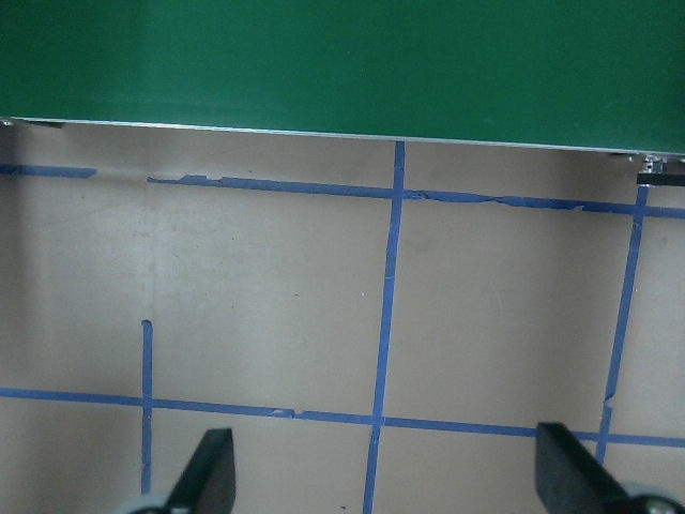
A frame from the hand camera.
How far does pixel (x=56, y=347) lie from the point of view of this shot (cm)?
approx. 52.6cm
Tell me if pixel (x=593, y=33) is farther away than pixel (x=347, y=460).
no
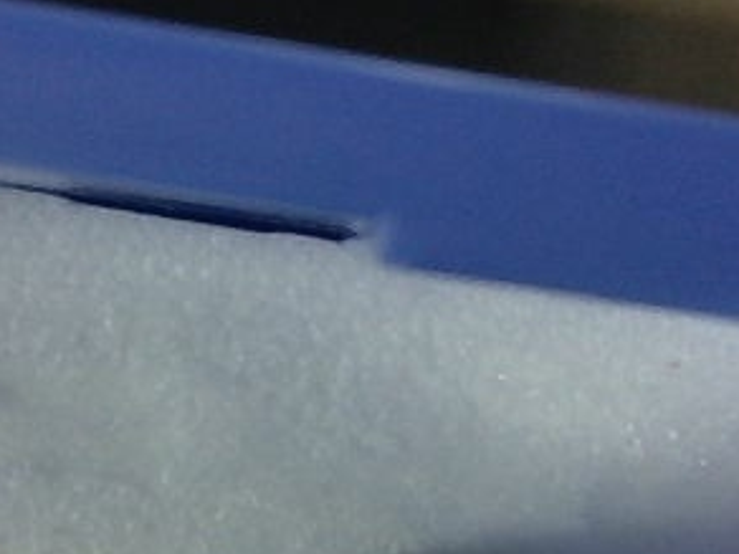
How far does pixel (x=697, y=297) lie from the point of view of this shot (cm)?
approx. 8.9cm
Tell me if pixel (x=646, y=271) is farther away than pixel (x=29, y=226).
no
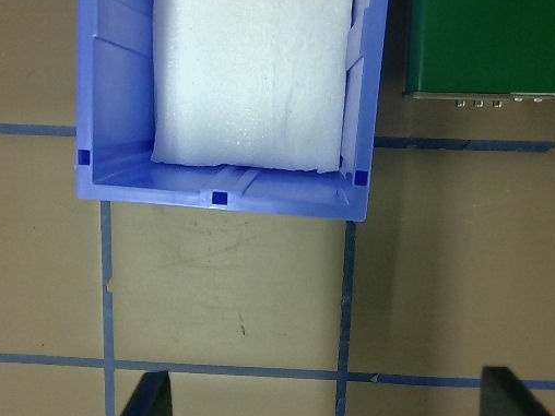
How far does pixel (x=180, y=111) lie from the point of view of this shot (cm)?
approx. 44.3cm
